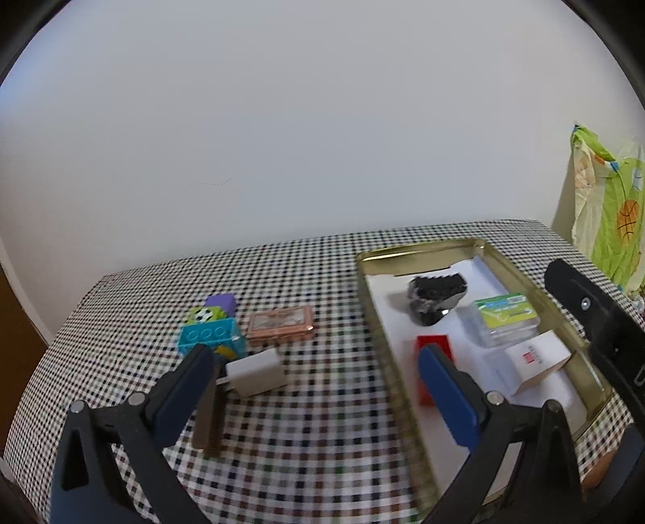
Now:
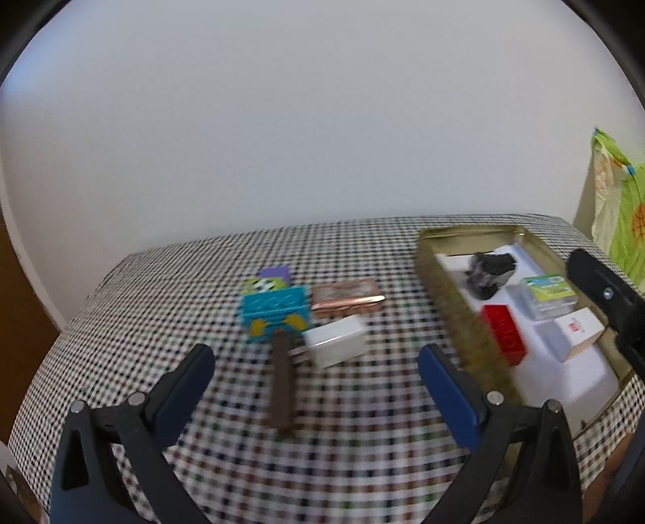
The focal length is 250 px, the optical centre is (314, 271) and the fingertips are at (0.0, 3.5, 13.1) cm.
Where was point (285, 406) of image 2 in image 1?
[207, 432]
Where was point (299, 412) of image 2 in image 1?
[224, 436]
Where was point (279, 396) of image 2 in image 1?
[204, 422]
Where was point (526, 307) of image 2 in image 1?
[476, 333]
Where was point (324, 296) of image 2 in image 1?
[257, 325]
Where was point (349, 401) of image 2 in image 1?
[269, 429]
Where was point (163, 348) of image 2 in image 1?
[124, 371]
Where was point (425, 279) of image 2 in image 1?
[363, 304]
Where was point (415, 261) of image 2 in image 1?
[358, 284]
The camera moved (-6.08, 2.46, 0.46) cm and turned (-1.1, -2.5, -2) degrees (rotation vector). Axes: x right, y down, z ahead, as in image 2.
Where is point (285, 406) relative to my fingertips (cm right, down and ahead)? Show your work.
In image 1: (207, 432)
Lens distortion: too large to triangulate
Depth ~ 14.9 cm
Right of the camera ~ -2.0 cm
Down from the camera ~ 9.0 cm
From the fingertips = (right, down, depth) - fingertips = (-2.0, 9.0, 14.9) - (0.0, 3.5, 13.1) = (-2.0, 5.5, 1.8) cm
Would the fingertips close on that exact spot? no
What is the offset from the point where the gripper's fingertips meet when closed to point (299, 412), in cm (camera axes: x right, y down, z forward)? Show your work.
In image 1: (224, 436)
Lens distortion: too large to triangulate
Depth ~ 16.8 cm
Right of the camera ~ -1.2 cm
Down from the camera ~ 10.7 cm
From the fingertips = (right, down, depth) - fingertips = (-1.2, 10.7, 16.8) - (0.0, 3.5, 13.1) = (-1.2, 7.2, 3.7) cm
Would the fingertips close on that exact spot? no
